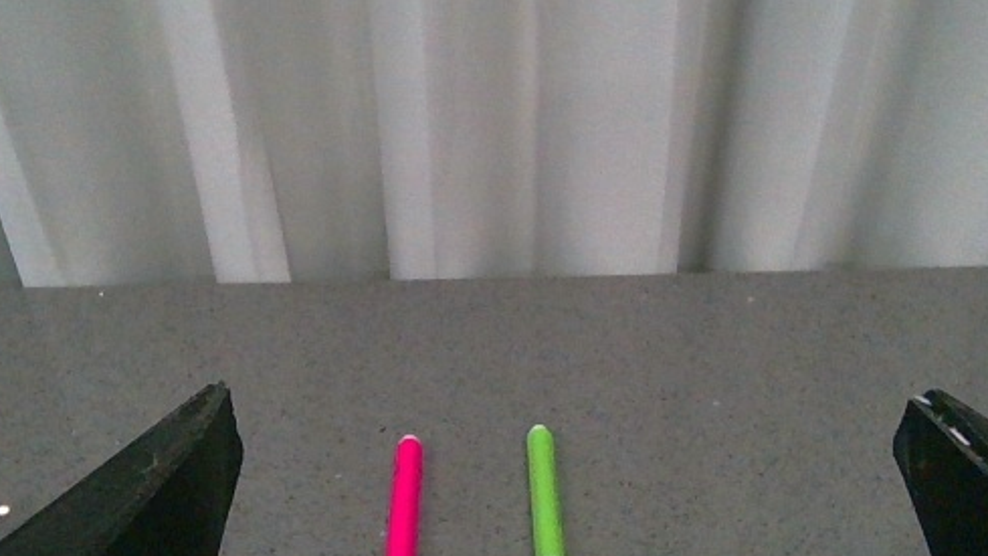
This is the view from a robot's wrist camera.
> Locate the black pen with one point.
not in frame
> Locate the pink pen and estimate the distance from the camera (mm).
(x=405, y=522), 431 mm
